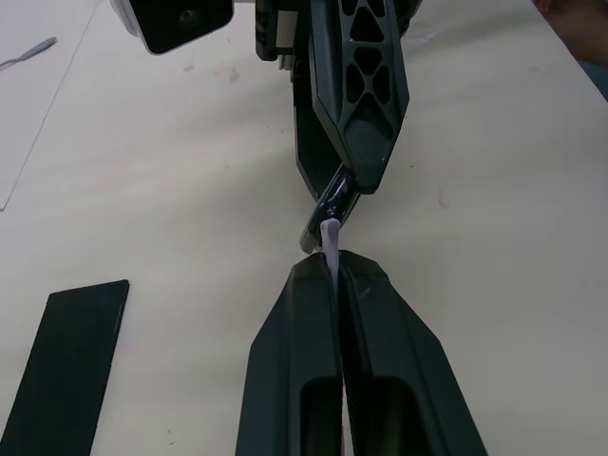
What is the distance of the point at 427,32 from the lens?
0.848 feet

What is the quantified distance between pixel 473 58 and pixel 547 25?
5.1 cm

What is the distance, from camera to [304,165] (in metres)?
0.16

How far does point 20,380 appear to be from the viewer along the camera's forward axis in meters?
0.21

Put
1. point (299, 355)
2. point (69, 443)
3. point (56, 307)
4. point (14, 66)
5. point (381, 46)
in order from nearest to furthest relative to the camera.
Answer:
point (299, 355), point (381, 46), point (69, 443), point (56, 307), point (14, 66)

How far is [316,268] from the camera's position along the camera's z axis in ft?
0.28

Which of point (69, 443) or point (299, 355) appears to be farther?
point (69, 443)

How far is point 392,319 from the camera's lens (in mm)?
68

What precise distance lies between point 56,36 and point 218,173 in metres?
0.40

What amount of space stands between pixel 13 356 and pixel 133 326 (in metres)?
0.08

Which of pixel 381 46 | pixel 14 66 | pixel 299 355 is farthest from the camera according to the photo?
pixel 14 66

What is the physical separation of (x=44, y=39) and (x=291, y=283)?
58.2 centimetres

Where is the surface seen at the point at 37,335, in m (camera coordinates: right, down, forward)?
(-0.157, 0.063, 0.220)

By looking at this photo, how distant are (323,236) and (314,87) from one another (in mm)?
43

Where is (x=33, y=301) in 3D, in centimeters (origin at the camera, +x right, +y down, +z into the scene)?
(-17.4, 4.7, 24.0)

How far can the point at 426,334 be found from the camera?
67 millimetres

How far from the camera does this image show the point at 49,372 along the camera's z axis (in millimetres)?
202

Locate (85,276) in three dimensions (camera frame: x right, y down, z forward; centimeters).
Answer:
(-13.9, 3.1, 23.8)

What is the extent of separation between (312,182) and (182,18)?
79 millimetres

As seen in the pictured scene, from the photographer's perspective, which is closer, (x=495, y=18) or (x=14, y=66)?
(x=495, y=18)

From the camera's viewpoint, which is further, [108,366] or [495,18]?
[495,18]

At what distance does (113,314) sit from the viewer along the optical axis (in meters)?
0.21

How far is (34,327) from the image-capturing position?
0.748 ft
